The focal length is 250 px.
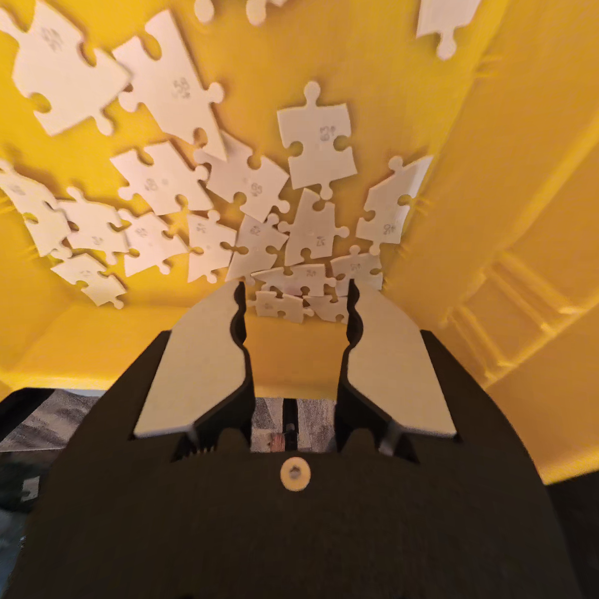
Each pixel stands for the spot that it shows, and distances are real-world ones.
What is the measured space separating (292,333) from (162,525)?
4.77 inches

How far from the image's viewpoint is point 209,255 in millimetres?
132

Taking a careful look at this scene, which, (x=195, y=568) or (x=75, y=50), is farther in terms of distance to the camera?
(x=75, y=50)

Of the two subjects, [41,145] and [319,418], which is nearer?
[41,145]

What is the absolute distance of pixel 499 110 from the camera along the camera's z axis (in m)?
0.08

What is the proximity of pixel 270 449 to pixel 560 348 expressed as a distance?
7.364 feet

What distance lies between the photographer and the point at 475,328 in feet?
0.28

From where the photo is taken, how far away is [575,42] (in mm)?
60

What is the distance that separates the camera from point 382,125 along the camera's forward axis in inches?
3.78

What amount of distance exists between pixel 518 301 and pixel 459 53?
0.08 metres

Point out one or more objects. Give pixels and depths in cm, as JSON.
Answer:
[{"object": "yellow bin", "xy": [486, 226], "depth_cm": 8.3}]

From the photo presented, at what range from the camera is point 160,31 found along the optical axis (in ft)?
0.25

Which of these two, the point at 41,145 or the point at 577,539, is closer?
the point at 41,145

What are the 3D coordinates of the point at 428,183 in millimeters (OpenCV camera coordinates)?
(56, -51, 110)

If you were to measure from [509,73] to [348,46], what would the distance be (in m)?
0.05

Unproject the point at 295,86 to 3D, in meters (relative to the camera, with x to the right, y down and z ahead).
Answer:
(-0.001, -0.074, 0.088)

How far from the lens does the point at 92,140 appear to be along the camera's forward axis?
3.81 inches

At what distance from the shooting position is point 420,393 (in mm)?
68
